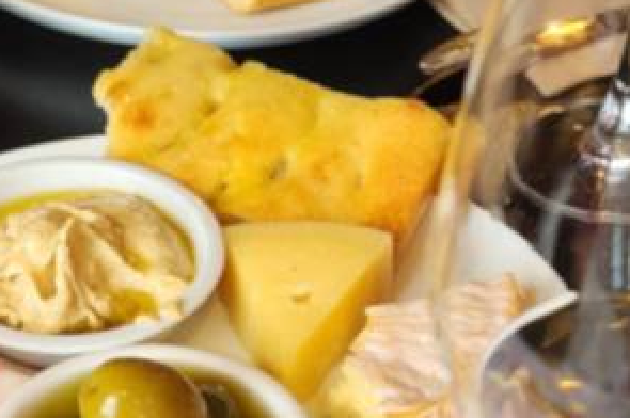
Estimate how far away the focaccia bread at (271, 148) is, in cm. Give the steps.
Endpoints: (94, 97), (435, 191)
True size ≈ 10.0 cm
Size in pixels = √((435 - 94)² + (191 - 97)²) = 354 px
Focal length ≈ 1650 px
Distance from the camera = focal length × true size / size in pixels = 1650 × 10.0 / 354 = 46.6 cm
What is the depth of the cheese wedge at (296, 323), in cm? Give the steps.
Endpoints: (304, 222), (304, 404)
True size ≈ 4.7 cm
Size in pixels = 404 - 222 = 182 px
Distance from the camera = focal length × true size / size in pixels = 1650 × 4.7 / 182 = 42.6 cm
